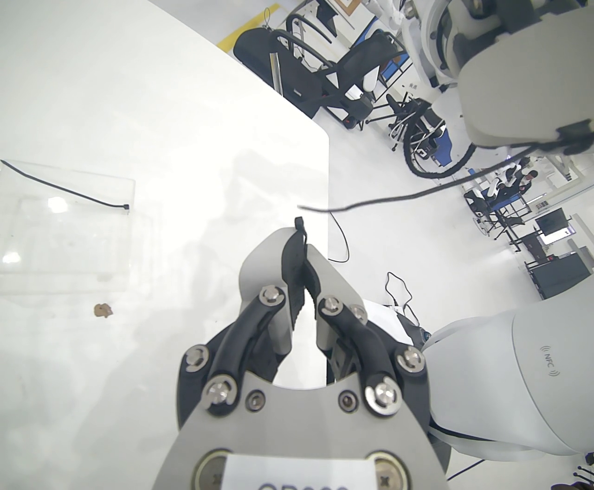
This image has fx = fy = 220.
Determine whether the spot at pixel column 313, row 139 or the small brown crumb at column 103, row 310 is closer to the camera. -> the small brown crumb at column 103, row 310
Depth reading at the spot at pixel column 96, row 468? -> 13.0 cm
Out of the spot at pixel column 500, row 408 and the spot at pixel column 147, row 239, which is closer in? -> the spot at pixel column 147, row 239
